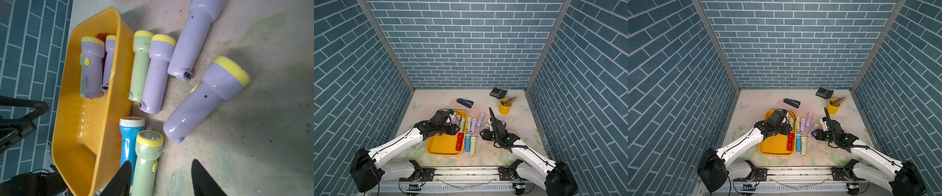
(1) Estimate how much forward motion is left before the fingertips draw even with the lilac flashlight at pixel 203,101.
Solution: 6.1 cm
(2) Say how far the tool tip is from the pale green flashlight at pixel 146,161.
Solution: 9.2 cm
(3) is the gripper right of the lilac flashlight at pixel 203,101
Return a boolean.
Solution: false
